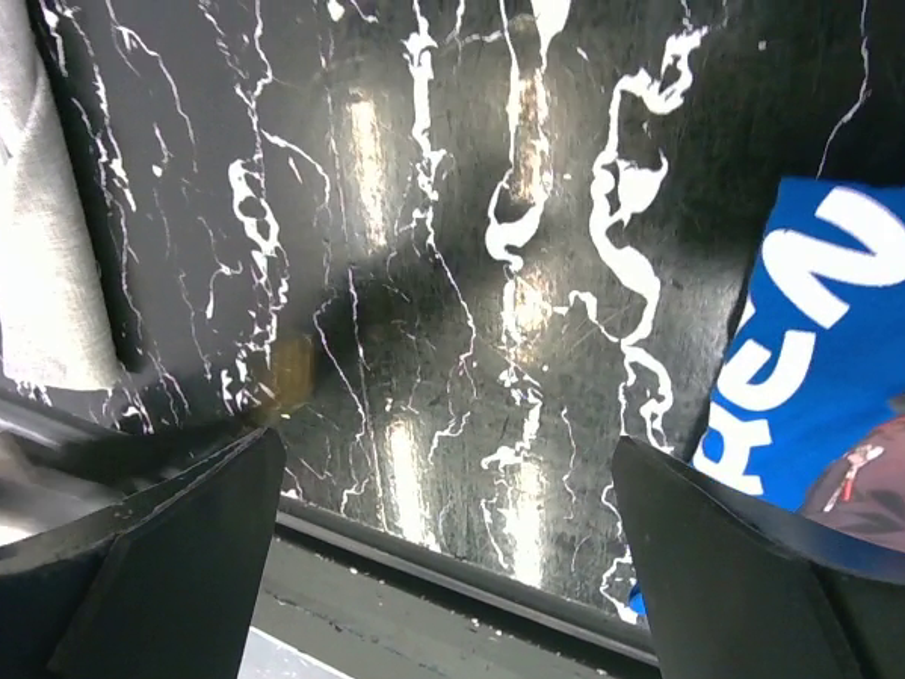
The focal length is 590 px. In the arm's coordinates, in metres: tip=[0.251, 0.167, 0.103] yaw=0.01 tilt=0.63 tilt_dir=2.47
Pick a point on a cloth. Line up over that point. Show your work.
Cloth: pixel (38, 263)
Where the gripper would land: (567, 316)
Offset right in the picture ~ -0.300 m
Offset up in the picture ~ -0.015 m, ignoring height (the point only appears above the landing spot because of the viewpoint)
Picture right, in the arm's axes = (cos(yaw), sin(yaw)) = (cos(0.01), sin(0.01)) = (1.000, 0.010)
Picture up, in the arm's axes = (-sin(yaw), cos(yaw)) = (-0.010, 1.000)
Move = offset right * picture right + offset up * picture up = -0.300 * (1.000, 0.010) + (-0.015) * (-0.010, 1.000) = (-0.300, -0.018) m
Target = tip + move = (0.251, 0.167) + (-0.300, -0.018) = (-0.049, 0.149) m
Length of the move = sqrt((-0.300)**2 + (-0.018)**2) = 0.301 m
Already lined up (within 0.02 m)? 0.301 >= 0.02, so no
